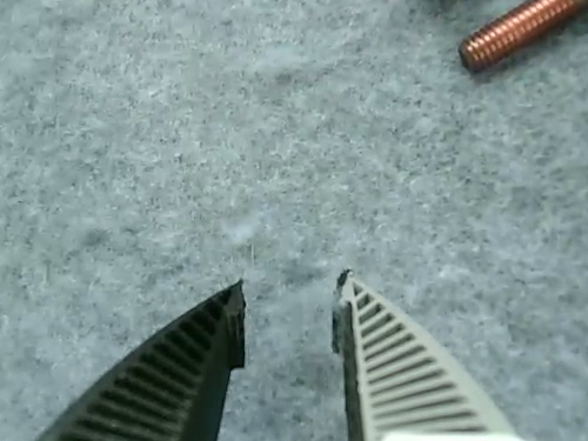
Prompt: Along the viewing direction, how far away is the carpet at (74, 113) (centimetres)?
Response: 16.8 cm

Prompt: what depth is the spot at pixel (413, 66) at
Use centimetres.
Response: 14.5 cm

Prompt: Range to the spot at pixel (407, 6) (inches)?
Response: 5.8 in

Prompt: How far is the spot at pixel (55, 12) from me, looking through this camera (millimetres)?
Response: 175 mm

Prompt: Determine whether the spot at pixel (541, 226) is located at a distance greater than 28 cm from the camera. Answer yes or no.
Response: No

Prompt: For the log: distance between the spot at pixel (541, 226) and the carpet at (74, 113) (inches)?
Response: 5.5 in

